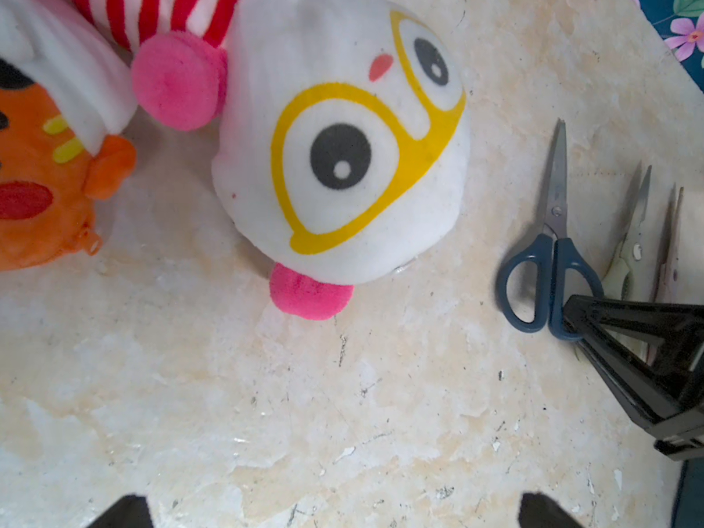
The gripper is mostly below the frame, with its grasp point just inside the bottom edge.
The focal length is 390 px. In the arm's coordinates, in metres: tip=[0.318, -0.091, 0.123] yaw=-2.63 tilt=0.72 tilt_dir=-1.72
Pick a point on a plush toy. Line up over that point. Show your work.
Plush toy: pixel (264, 42)
Where the gripper would land: (234, 420)
Offset right in the image ≈ -0.010 m (measured in the arm's xy plane; from this camera angle, the point appears right of the landing spot)
Offset up in the image ≈ 0.133 m
Image right, in the arm's axes = (cos(yaw), sin(yaw)) = (cos(-2.63), sin(-2.63)) = (-0.872, -0.490)
Image up, in the arm's axes = (-sin(yaw), cos(yaw)) = (0.490, -0.872)
Move = offset right × image right + offset up × image up = -0.010 × (-0.872, -0.490) + 0.133 × (0.490, -0.872) = (0.074, -0.111) m
Goal = tip + move = (0.318, -0.091) + (0.074, -0.111) = (0.392, -0.202) m
Distance to move = √(0.074² + (-0.111)²) = 0.133 m
Already lined up (within 0.02 m)? 0.133 ≥ 0.02, so no
